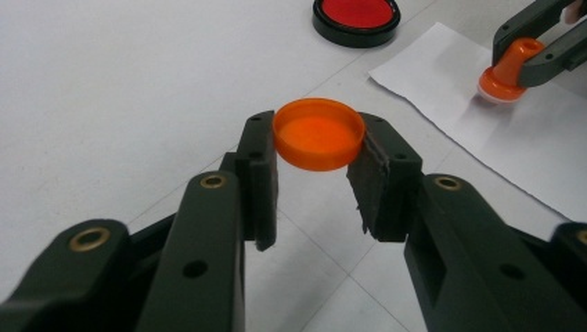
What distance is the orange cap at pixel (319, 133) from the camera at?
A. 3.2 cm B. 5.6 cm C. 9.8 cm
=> C. 9.8 cm
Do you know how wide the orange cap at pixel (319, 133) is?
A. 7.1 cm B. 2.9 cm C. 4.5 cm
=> B. 2.9 cm
